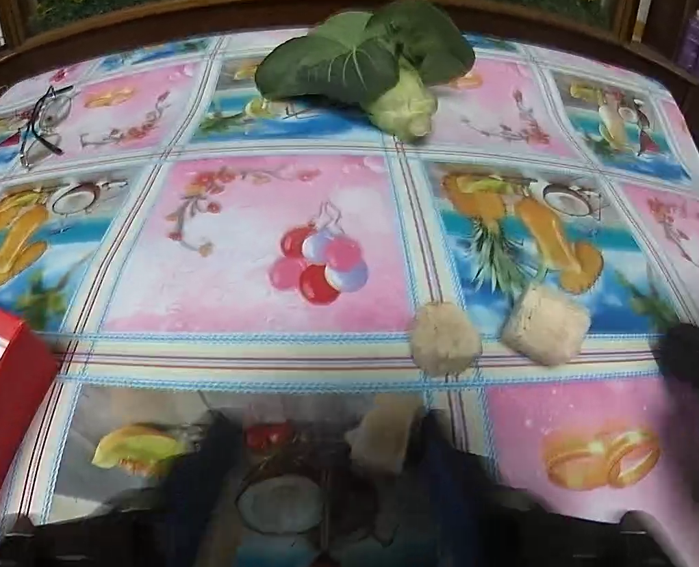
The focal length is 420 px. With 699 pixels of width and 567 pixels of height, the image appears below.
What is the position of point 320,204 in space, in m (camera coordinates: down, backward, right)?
(-0.038, -0.198, -0.014)

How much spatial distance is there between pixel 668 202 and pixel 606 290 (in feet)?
0.46

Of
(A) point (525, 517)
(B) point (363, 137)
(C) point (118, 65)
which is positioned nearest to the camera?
(A) point (525, 517)

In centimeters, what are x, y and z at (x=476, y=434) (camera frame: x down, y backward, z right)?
(4.7, -12.2, 4.0)

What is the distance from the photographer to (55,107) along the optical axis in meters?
0.29

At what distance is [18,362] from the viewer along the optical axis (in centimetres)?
10.6

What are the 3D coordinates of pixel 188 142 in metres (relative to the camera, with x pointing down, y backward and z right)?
(-0.090, -0.241, -0.099)

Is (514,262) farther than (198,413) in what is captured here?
Yes

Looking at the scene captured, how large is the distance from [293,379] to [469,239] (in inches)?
4.03

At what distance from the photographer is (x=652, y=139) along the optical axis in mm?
297

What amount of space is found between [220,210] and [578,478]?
7.34 inches

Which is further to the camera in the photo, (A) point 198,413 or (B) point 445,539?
(A) point 198,413

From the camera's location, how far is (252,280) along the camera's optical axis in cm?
16.3

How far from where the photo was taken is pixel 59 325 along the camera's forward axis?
143mm

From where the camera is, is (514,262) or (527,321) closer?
(527,321)

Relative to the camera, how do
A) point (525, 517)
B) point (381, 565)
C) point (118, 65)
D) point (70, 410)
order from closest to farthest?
point (525, 517)
point (381, 565)
point (70, 410)
point (118, 65)

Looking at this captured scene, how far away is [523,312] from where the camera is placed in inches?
5.17

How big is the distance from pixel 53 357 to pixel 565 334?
18.0cm

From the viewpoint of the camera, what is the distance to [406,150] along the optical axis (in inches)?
9.36

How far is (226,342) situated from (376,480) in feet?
0.23

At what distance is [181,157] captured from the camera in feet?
0.75

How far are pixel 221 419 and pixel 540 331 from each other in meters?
0.11

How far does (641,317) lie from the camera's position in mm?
160
